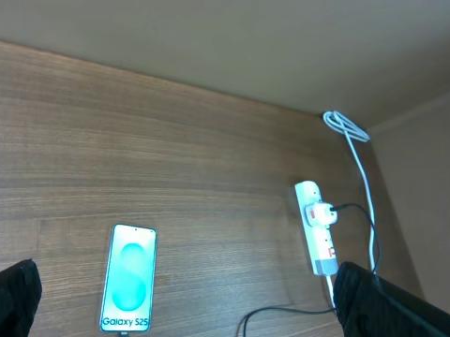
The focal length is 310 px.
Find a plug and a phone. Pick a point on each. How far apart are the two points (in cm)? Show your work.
Plug: pixel (321, 215), depth ~ 62.8 cm
Phone: pixel (126, 316), depth ~ 41.6 cm
Difference across the image ~ 37.4 cm
Depth difference = 62.8 - 41.6 = 21.2 cm
Total distance = sqrt(difference across the image**2 + depth difference**2) = sqrt(37.4**2 + 21.2**2) = 43.0 cm
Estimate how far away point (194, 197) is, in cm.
54.8
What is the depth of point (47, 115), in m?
0.464
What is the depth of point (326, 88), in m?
0.724
